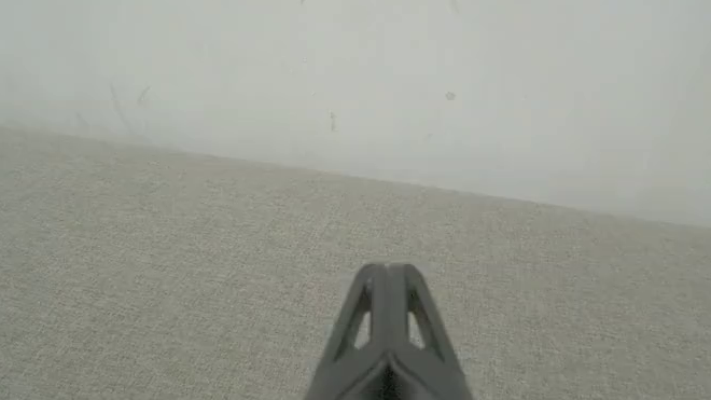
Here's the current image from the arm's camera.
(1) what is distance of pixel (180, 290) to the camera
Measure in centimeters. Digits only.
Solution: 31.8
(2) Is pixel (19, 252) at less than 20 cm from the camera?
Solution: no
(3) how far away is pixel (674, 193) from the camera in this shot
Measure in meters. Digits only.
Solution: 0.519
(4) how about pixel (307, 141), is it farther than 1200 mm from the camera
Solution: no
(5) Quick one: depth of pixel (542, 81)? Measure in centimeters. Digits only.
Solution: 50.5
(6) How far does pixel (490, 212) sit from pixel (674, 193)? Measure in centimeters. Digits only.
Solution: 24.2
